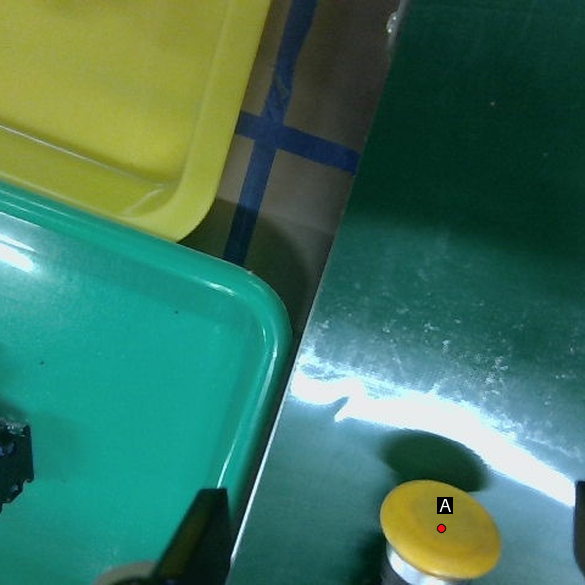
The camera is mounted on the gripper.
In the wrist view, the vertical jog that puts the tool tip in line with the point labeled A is 17 millimeters down.
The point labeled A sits 175 millimeters from the camera.
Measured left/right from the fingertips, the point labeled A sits 15 millimeters right.
